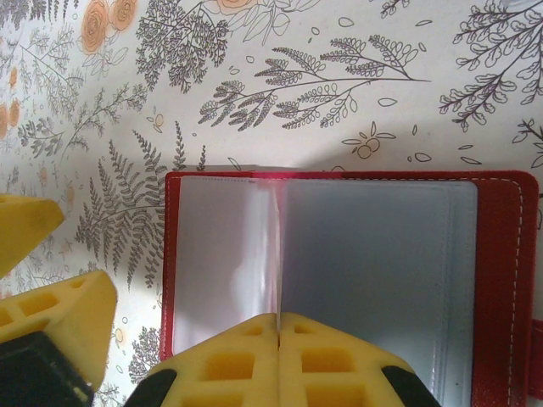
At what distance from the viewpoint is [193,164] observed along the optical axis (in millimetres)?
177

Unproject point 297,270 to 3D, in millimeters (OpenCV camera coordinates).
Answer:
(9, 27, 131)

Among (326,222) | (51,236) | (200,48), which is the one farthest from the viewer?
(51,236)

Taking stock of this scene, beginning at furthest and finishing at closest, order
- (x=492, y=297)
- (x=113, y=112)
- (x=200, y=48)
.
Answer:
(x=113, y=112) > (x=200, y=48) > (x=492, y=297)

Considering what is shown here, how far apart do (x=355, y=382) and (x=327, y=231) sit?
0.069 meters

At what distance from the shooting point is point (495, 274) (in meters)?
0.094

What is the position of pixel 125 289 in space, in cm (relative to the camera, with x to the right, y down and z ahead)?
(-9.7, 5.6, 21.5)

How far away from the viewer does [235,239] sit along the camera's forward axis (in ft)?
0.502

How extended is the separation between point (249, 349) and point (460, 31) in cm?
11.2

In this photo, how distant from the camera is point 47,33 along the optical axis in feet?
0.968

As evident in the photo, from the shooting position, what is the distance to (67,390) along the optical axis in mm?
102

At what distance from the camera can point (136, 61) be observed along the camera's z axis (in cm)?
21.1

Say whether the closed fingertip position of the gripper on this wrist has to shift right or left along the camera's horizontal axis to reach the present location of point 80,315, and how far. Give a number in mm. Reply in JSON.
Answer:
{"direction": "left", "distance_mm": 66}

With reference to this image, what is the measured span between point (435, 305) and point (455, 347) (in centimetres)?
1.3

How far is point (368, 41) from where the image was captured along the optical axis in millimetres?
121

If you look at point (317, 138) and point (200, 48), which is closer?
point (317, 138)

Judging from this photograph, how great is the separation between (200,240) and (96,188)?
0.120 meters

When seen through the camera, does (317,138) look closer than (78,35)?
Yes

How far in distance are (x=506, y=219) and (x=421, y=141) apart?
0.035 m

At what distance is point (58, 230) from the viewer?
27.9 cm

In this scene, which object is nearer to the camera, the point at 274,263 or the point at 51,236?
the point at 274,263

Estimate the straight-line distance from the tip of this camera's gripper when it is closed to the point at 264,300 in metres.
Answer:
0.050

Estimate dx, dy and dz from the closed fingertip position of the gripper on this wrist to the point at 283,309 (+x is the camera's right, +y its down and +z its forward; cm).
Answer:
(0.3, 0.8, 4.1)

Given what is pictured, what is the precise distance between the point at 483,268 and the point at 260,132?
0.101 meters

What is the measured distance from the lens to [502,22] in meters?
0.097

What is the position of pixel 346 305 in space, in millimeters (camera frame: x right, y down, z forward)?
(26, 36, 118)

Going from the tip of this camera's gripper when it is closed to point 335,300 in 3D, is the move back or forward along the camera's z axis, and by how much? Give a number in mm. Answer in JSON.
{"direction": "forward", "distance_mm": 27}
